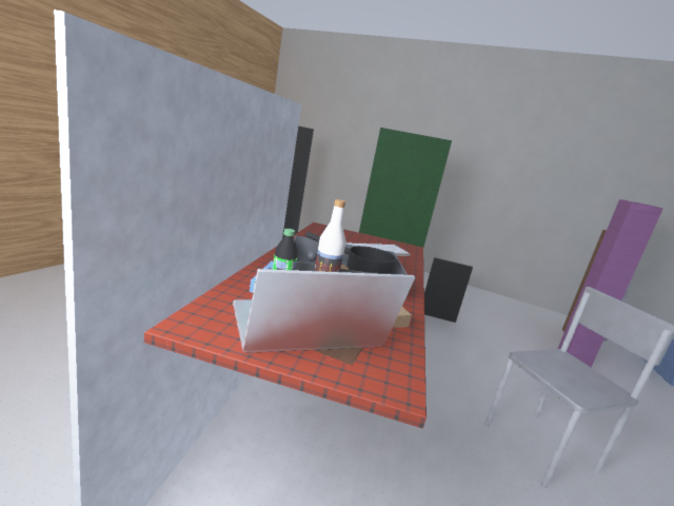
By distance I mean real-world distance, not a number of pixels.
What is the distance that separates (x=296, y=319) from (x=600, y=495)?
192.1cm

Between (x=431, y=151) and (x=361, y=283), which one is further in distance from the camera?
(x=431, y=151)

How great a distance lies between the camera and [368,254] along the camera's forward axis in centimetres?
141.9

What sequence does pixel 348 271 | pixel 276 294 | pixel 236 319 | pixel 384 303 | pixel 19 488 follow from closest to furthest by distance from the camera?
pixel 276 294 < pixel 384 303 < pixel 236 319 < pixel 348 271 < pixel 19 488

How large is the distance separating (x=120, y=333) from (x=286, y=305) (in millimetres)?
538

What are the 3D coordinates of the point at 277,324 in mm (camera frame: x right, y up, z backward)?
(-124, -148, -773)

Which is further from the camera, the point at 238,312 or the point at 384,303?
the point at 238,312

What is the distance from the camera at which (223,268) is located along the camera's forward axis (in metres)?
1.489

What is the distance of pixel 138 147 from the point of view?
888mm

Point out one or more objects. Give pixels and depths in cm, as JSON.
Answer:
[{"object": "laptop", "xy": [319, 310], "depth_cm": 78.6}, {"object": "bottle", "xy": [332, 242], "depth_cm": 104.7}]

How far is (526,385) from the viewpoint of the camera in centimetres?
253.2

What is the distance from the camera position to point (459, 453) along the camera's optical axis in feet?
6.020

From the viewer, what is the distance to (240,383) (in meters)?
2.024

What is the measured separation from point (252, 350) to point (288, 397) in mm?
1323

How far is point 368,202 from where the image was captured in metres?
2.880

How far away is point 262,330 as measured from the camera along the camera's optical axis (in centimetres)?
77.1

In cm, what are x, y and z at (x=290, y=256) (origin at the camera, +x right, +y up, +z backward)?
(-13.2, -1.0, -104.8)

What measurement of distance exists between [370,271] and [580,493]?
5.090ft
